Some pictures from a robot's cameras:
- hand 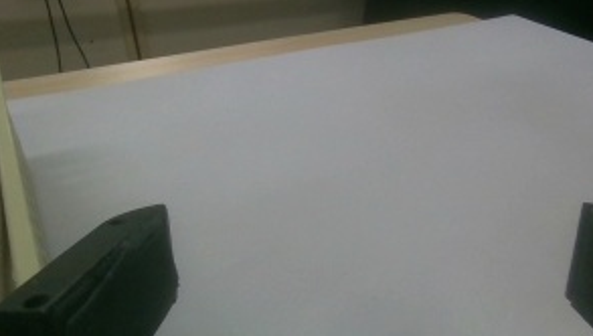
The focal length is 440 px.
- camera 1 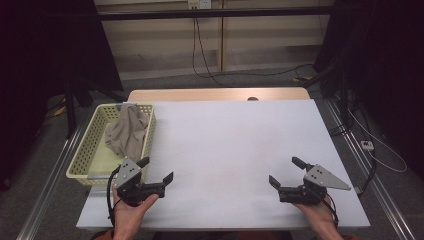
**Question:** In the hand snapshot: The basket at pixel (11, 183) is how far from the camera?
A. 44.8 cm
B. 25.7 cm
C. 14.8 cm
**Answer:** C

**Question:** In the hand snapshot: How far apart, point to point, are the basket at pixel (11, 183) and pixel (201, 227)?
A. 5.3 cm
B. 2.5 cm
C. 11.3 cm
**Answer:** C

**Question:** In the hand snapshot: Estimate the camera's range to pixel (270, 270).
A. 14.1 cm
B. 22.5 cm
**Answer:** B

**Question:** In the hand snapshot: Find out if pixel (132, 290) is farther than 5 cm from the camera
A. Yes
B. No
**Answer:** A

